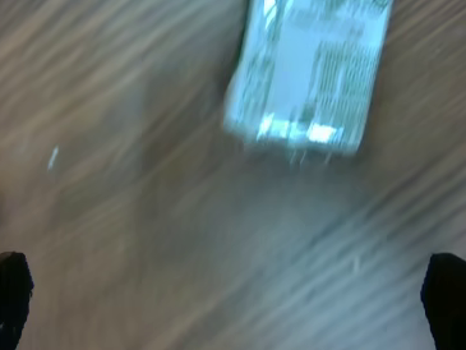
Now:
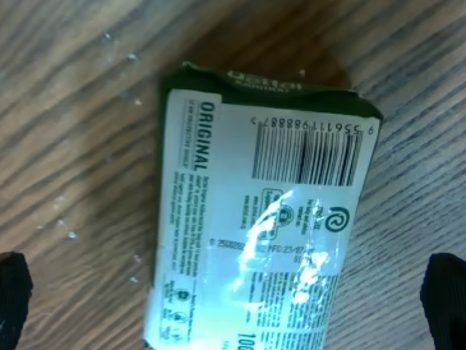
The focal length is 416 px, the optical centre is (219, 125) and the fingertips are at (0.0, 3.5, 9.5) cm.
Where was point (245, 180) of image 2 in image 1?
out of view
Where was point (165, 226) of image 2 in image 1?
[255, 9]
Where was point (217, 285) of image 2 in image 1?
[292, 52]
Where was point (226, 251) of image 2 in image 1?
[303, 19]
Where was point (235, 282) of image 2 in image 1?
[307, 49]
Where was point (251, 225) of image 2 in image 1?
out of view
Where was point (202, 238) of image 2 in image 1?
[286, 9]
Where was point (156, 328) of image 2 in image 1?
[237, 104]
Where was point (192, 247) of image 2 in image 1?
[277, 18]
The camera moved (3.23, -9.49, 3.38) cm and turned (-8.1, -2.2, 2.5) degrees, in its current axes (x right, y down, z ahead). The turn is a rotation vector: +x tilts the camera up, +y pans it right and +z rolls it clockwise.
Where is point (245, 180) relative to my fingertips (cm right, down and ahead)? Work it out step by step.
Match in image 1: out of view, so can't triangulate
Depth by eye ≈ 10.4 cm
Right of the camera = (x - centre x) · depth / focal length = (245 - 219) · 10.4 / 416 = 0.7 cm
Down from the camera = (y - centre y) · depth / focal length = (180 - 125) · 10.4 / 416 = 1.4 cm
Offset = (right, down, depth) - fingertips = (0.7, 1.4, 10.4) - (0.0, 3.5, 9.5) = (0.7, -2.1, 0.9) cm
Between the fingers? no
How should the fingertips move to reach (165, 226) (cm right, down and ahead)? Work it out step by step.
Match in image 1: (255, 9)
Lens distortion: small
With the camera's turn undone = (255, 9) rotated by (8.1, 2.2, -2.5) degrees = (267, -60)
Disparity in y = -60 - 226 = -286 px
Pixels from centre = -60 - 125 = -185 px
Depth = (focal length · move down - pixels from centre · move ahead) / disparity = (416 · (-9.49) - (-185) · 3.38) / (-286) = (-3947.84 - (-625.3)) / (-286) = -3322.54 / (-286) = 11.6 cm
Right of the camera = (x - centre x) · depth / focal length = (165 - 219) · 11.6 / 416 = -1.5 cm
Down from the camera = (y - centre y) · depth / focal length = (226 - 125) · 11.6 / 416 = 2.8 cm
Offset = (right, down, depth) - fingertips = (-1.5, 2.8, 11.6) - (0.0, 3.5, 9.5) = (-1.5, -0.7, 2.1) cm
Between the fingers? no
